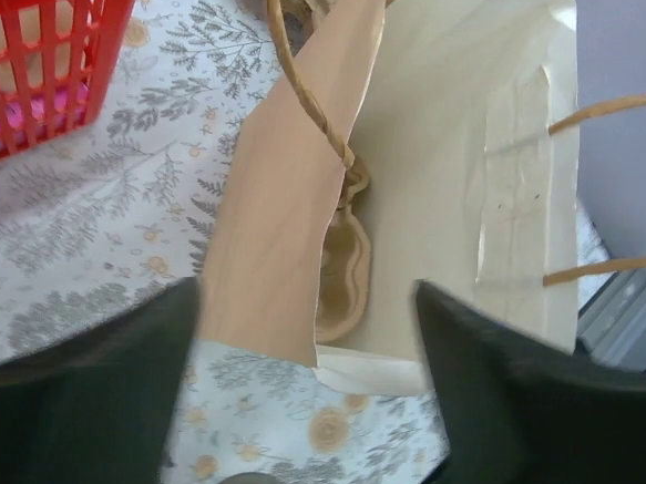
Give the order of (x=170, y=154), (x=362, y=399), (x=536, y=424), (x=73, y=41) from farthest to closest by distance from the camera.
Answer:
(x=362, y=399) > (x=170, y=154) > (x=73, y=41) > (x=536, y=424)

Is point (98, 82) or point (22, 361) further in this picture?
point (98, 82)

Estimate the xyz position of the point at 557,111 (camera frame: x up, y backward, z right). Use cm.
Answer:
(6.6, -22.0, 11.9)

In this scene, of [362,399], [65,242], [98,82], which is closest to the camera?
[98,82]

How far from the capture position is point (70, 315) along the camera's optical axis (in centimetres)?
33.5

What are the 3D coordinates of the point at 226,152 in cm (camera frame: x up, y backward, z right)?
(8.6, -41.2, -9.2)

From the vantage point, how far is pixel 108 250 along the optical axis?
0.354 m

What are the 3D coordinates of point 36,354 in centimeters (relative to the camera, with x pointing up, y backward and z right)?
(-2.1, -8.1, -5.5)

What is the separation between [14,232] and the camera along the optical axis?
327 millimetres

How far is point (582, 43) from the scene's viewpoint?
0.574 meters

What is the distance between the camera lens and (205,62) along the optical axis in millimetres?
417

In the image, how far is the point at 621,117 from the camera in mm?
584

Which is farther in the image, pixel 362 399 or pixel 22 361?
pixel 362 399

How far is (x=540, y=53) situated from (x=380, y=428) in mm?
359

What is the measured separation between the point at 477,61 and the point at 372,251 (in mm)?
144

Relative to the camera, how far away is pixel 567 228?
202 mm

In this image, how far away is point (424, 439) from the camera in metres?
0.459

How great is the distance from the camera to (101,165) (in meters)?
0.361

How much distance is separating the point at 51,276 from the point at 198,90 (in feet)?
0.691

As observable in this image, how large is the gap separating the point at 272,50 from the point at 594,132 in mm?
470

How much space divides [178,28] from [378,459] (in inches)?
18.29

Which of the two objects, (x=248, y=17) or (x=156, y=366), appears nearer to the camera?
(x=156, y=366)

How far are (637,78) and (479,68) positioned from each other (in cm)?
43.7
